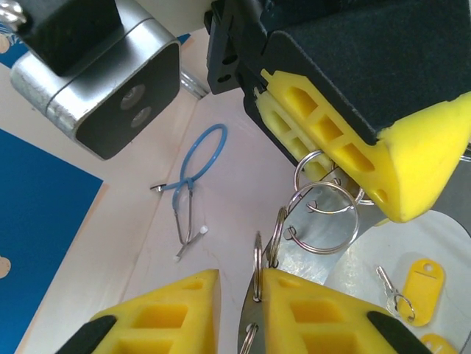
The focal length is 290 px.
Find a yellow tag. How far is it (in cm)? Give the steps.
Location: (425, 276)
Opposite edges: (410, 324), (432, 261)
Size in the image = √((432 − 410)² + (324 − 261)²) = 67 px
True size ≈ 4.8 cm
Distance from the camera = focal length × true size ÷ size in the image = 290 × 4.8 ÷ 67 = 20.8 cm
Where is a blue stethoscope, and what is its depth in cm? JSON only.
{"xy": [187, 182], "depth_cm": 60.3}
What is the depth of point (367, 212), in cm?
9.7
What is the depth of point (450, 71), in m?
0.076
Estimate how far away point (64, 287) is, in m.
0.552
